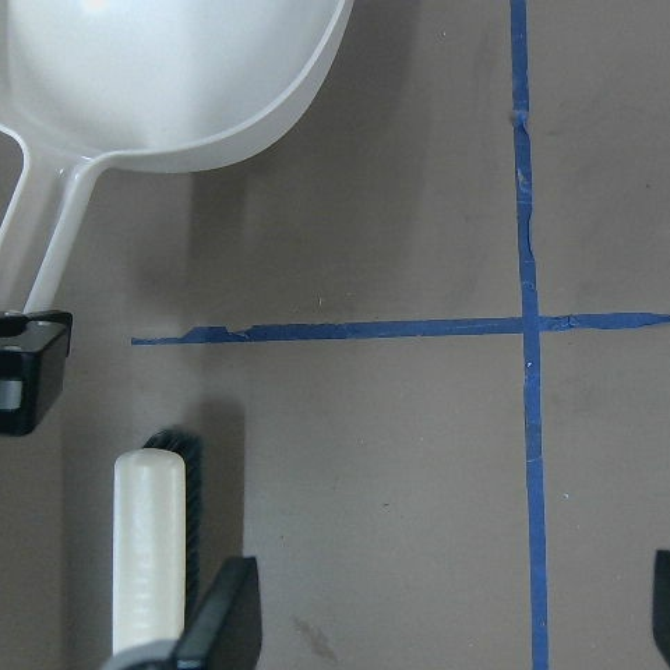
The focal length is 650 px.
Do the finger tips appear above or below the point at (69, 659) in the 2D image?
Above
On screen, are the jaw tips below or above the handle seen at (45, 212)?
Below
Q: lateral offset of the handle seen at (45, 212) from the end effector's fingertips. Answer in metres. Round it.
0.17 left
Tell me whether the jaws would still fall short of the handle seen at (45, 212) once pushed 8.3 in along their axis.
No
